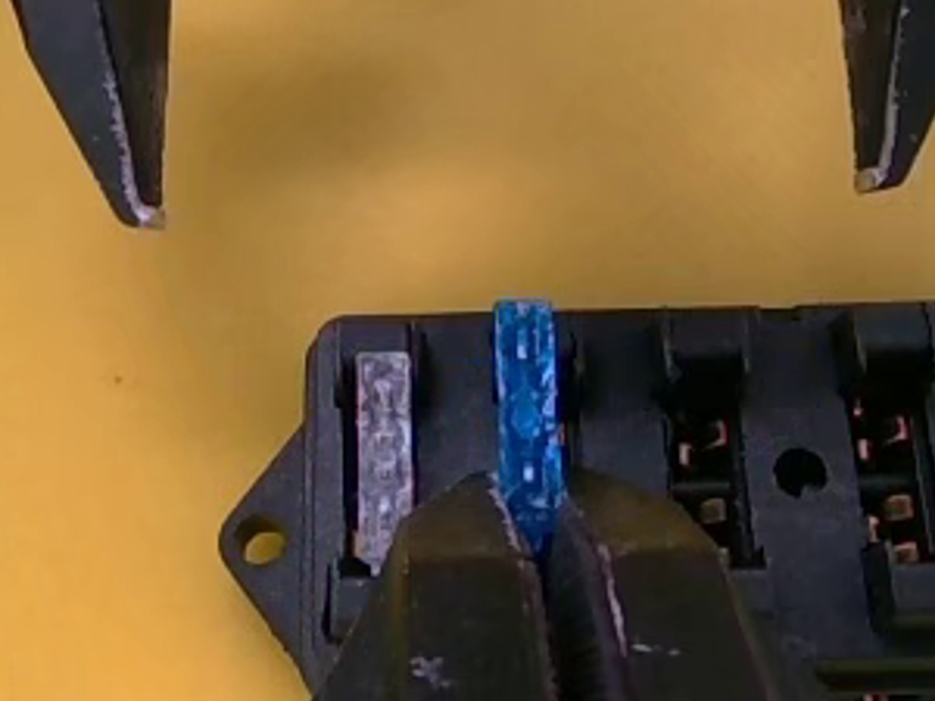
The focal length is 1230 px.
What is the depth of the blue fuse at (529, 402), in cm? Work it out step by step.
Real size: about 2.1 cm
Edge pixels: (525, 303), (536, 552)
Size in the image = sqrt((536 - 525)^2 + (552 - 303)^2) = 249 px
Distance = focal length * real size / size in the image = 1230 * 2.1 / 249 = 10.4 cm
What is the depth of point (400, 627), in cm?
7.1
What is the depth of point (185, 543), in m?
0.128
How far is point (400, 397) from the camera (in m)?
0.109
